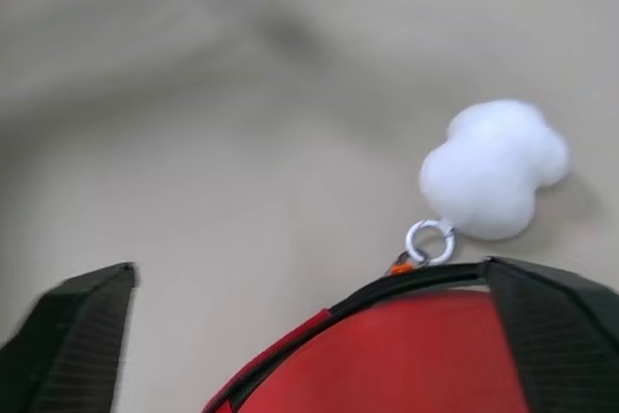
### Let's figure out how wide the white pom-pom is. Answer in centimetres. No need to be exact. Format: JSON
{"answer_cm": 5}

